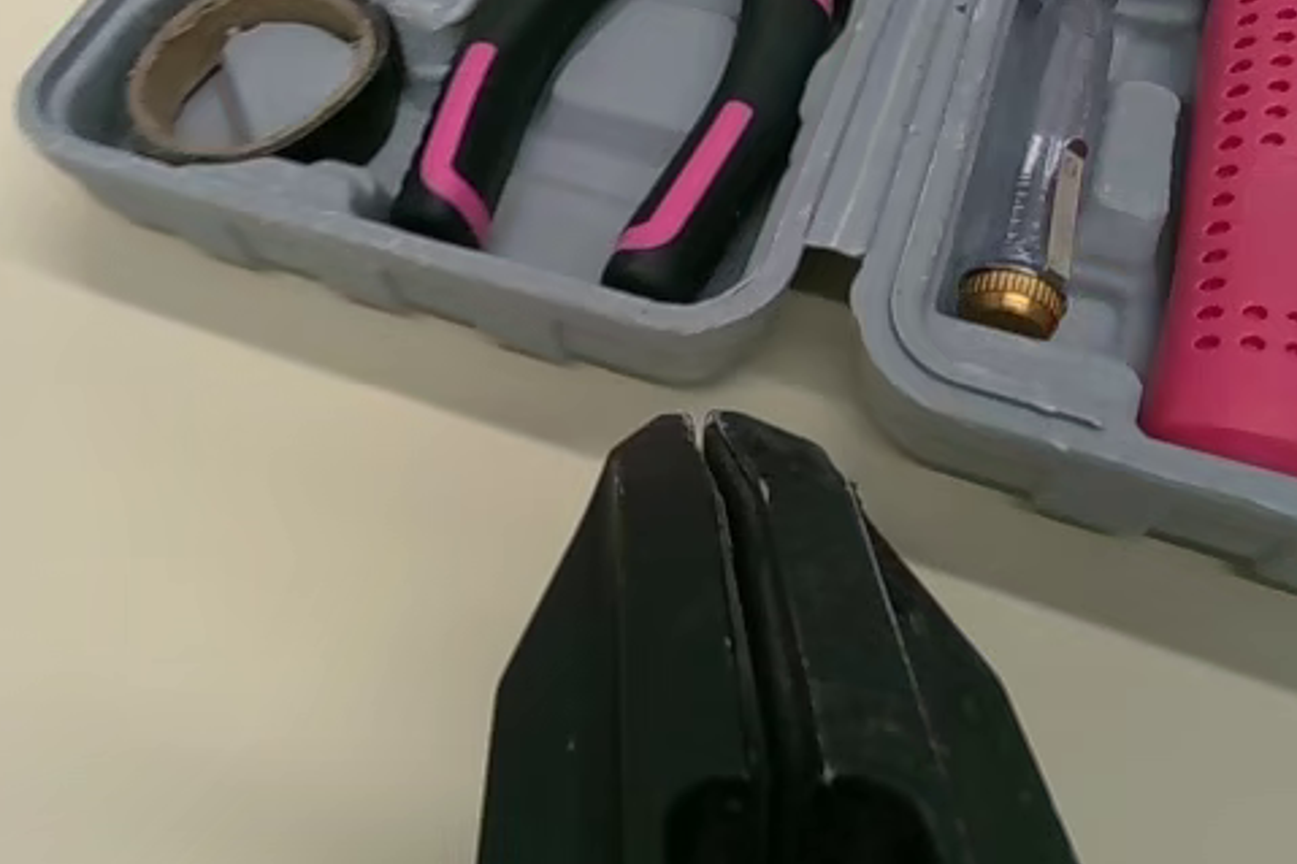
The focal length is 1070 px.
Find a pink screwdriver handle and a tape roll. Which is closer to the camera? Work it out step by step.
Pink screwdriver handle: at (1252, 383), depth ~ 12.2 cm
Tape roll: at (182, 55), depth ~ 16.8 cm
Compare the depths: 12.2 < 16.8
Closer: pink screwdriver handle
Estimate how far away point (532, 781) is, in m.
0.06
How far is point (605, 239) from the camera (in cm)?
15.7
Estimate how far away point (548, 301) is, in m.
0.13
